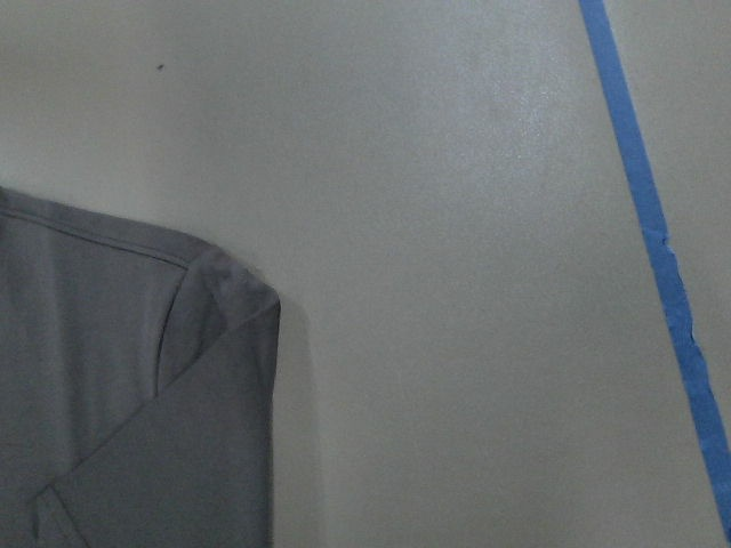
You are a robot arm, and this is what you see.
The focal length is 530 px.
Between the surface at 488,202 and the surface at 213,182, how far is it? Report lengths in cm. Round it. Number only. 14
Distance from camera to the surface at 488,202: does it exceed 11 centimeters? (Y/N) Y
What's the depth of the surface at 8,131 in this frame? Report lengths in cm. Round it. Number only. 30
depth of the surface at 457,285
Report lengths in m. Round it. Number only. 0.23
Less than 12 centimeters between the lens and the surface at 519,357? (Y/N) N
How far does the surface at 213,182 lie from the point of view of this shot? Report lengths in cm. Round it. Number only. 27
